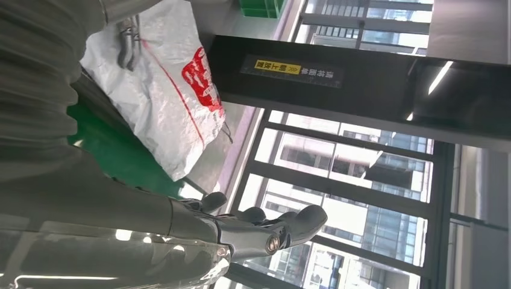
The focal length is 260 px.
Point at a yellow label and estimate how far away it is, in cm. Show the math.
Location: (263, 64)
Opposite edges: (255, 63), (300, 70)
Apparent span = √((300 − 255)² + (70 − 63)²) = 46 px
Real span ≈ 9.1 cm
Depth = focal length × real span / apparent span = 260 × 9.1 / 46 = 51.4 cm
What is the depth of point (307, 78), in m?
0.493
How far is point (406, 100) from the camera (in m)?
0.436
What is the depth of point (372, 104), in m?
0.448
